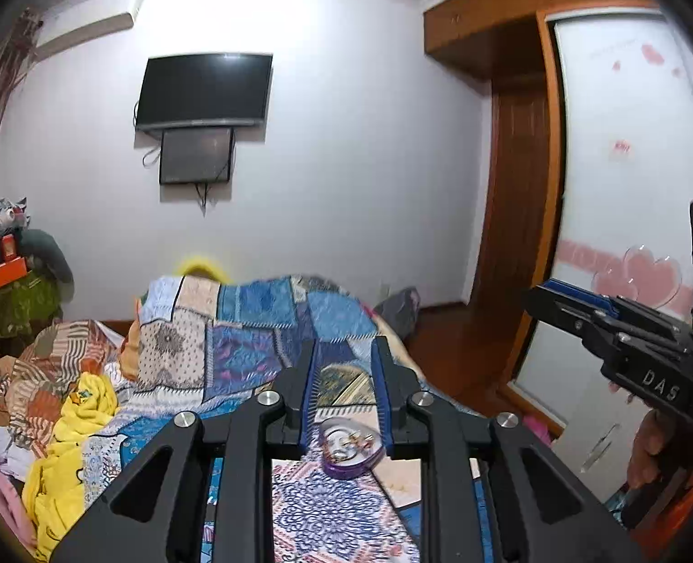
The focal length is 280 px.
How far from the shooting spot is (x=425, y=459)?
6.5 centimetres

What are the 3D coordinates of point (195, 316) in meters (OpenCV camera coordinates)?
(-0.426, 0.101, 0.703)

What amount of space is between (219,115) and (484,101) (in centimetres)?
202.6

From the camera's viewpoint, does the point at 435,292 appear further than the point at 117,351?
Yes

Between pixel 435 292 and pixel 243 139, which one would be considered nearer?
pixel 243 139

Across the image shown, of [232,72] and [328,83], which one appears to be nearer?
[232,72]

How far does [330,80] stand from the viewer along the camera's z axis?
1347 millimetres

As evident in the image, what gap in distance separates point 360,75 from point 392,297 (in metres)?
1.469

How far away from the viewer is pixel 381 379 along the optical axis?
3.63 inches

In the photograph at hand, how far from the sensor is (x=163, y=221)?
1.263 meters

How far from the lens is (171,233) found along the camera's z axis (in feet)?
4.275

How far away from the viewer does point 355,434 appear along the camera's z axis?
0.373m

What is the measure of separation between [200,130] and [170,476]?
5.005 ft

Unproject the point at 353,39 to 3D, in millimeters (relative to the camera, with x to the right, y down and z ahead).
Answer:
(41, -1532, 1283)

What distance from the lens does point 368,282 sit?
190.7cm

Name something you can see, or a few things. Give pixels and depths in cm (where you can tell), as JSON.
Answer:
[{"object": "bed", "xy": [265, 328], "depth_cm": 78.5}, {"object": "dark television", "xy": [204, 91], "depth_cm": 106.1}, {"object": "crumpled yellow cloth", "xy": [74, 441]}, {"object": "small purple heart-shaped jewelry box", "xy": [352, 448], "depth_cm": 35.0}, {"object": "smaller dark panel", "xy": [197, 155], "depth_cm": 116.9}]

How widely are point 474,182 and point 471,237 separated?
0.458 m

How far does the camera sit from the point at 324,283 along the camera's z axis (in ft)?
3.255
